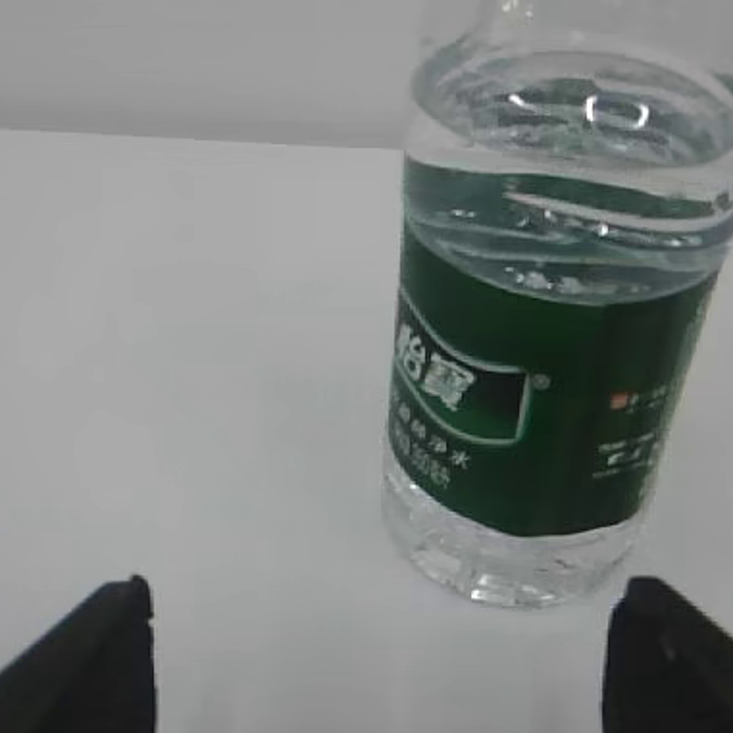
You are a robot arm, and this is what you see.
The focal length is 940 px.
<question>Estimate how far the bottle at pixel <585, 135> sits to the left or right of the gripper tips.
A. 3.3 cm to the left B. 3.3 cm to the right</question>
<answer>B</answer>
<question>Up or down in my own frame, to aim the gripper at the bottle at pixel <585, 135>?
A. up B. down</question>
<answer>A</answer>
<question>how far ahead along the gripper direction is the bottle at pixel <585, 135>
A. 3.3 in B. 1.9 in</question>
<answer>B</answer>
